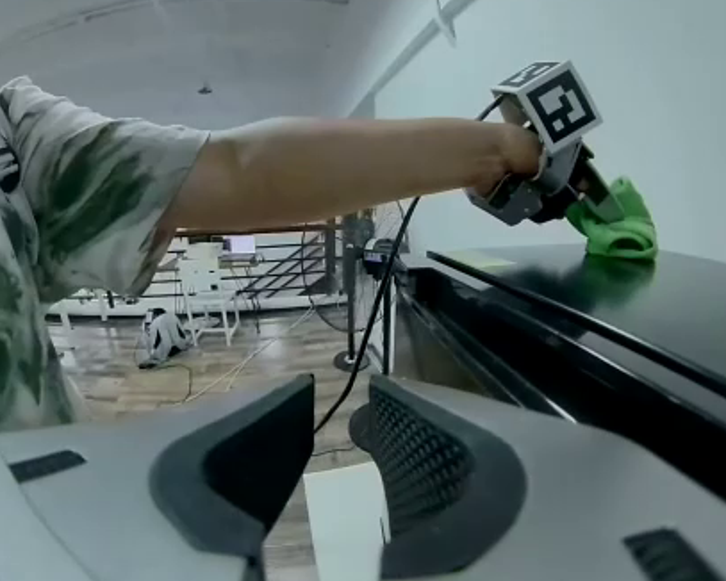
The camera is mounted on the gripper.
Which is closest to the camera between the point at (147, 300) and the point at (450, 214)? That's the point at (450, 214).
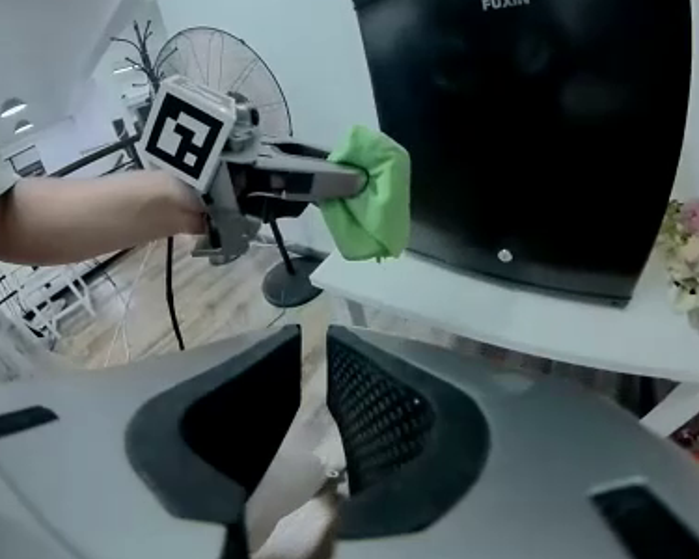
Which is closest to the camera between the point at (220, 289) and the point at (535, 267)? That's the point at (535, 267).
